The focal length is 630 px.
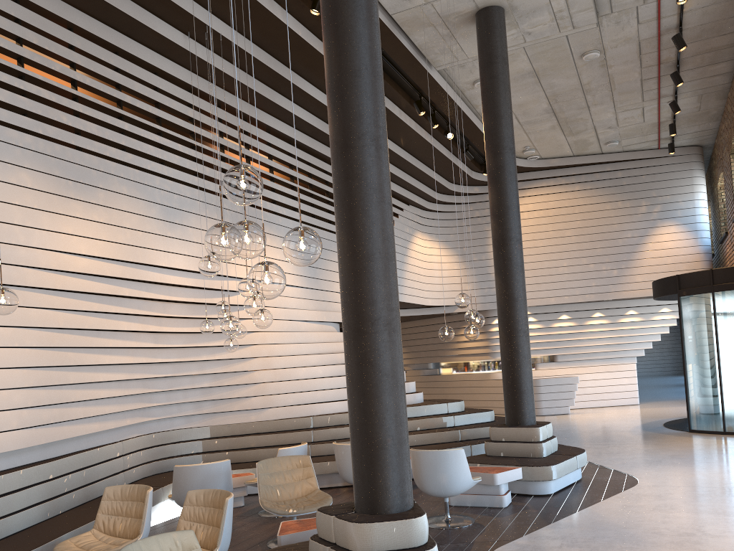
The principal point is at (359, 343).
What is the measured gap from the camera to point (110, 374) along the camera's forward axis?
689 cm

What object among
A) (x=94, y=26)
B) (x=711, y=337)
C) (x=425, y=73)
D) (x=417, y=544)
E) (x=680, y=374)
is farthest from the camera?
(x=680, y=374)

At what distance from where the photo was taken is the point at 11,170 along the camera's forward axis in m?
5.58

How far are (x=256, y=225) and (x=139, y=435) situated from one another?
5.92 meters

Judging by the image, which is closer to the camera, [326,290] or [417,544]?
[417,544]

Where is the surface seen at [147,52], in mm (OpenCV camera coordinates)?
(-2429, -3328, 7228)

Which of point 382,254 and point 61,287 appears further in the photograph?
point 61,287

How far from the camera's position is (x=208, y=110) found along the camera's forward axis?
8312 mm

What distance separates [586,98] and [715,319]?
4.56 m

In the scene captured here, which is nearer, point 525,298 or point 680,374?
point 525,298

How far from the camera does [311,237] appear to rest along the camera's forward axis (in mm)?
2604

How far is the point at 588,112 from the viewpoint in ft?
40.1

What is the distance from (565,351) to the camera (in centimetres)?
1643

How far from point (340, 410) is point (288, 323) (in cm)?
152

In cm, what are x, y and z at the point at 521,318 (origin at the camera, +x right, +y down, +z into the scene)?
(202, -31, 788)

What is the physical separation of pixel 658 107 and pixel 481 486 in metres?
9.30

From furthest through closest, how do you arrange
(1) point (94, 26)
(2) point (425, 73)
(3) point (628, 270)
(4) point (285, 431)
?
(3) point (628, 270) → (2) point (425, 73) → (4) point (285, 431) → (1) point (94, 26)

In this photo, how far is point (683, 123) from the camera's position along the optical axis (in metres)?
13.2

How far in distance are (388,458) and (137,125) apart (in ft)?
17.6

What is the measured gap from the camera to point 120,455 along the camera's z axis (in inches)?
293

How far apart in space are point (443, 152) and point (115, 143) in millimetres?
7759

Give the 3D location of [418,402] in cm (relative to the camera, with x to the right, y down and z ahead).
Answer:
(94, 94, 1010)

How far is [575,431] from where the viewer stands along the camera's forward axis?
1222 cm
